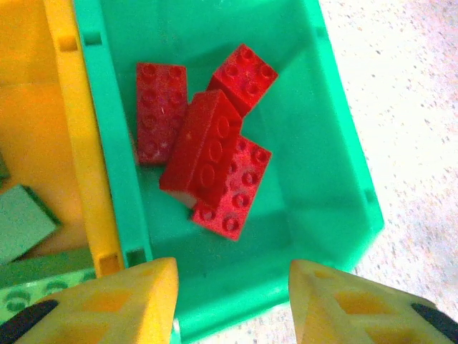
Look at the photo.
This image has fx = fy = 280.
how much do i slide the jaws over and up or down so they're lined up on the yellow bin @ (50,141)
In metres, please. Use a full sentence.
Getting the TCP in line with the yellow bin @ (50,141) takes 0.113 meters to the left and 0.012 meters up.
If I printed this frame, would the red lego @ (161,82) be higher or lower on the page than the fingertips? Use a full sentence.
In the frame, the red lego @ (161,82) appears higher than the fingertips.
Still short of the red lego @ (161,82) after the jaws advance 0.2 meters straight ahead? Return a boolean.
False
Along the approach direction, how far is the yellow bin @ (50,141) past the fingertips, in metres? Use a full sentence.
Measured along the approach axis, the fingertips are short of the yellow bin @ (50,141) by 0.091 meters.
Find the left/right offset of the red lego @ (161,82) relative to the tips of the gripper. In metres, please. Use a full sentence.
Measured left/right from the fingertips, the red lego @ (161,82) sits 0.046 meters to the left.
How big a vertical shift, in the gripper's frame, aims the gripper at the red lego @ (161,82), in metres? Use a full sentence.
In the gripper's frame, the red lego @ (161,82) sits relative to its pointing line, up or down, at 0.043 meters up.
